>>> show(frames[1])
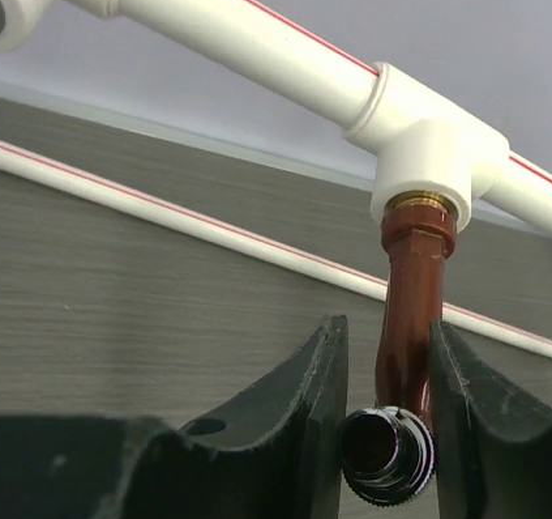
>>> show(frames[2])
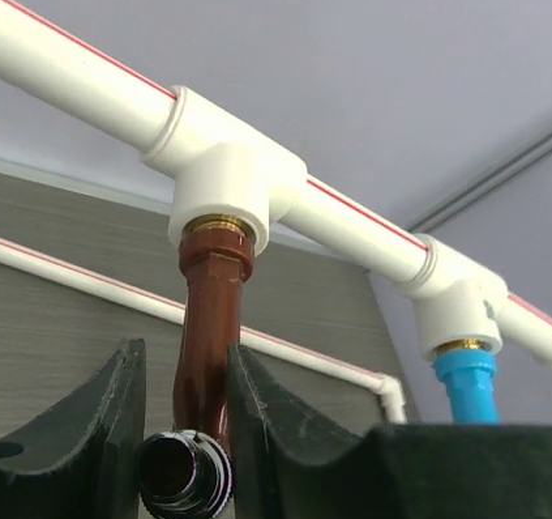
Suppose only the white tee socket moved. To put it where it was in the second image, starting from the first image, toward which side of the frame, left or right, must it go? Left
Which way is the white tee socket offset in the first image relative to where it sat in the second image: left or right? Right
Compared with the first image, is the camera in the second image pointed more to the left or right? Right
